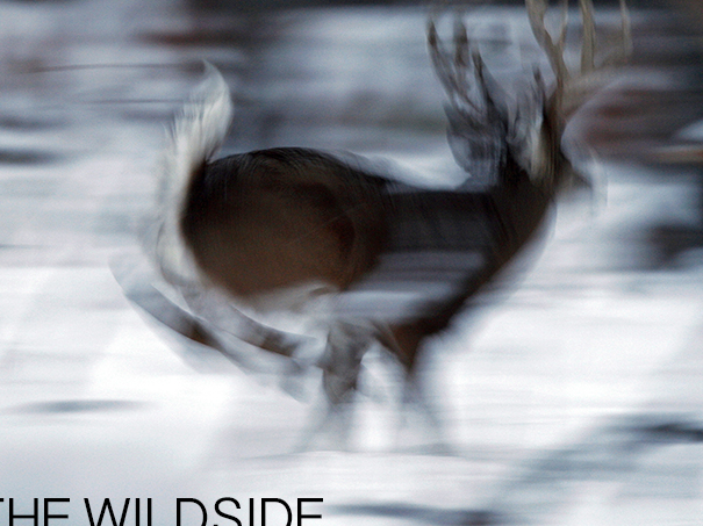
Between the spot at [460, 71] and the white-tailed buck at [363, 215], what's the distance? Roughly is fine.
0.4 m

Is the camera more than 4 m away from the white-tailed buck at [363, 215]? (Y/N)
N

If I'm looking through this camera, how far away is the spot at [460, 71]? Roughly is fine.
2.9 m

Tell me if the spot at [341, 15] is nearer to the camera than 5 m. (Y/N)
Y

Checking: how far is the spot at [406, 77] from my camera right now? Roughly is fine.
2.9 m

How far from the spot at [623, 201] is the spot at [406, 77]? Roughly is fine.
0.6 m

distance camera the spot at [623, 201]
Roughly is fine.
2.9 m

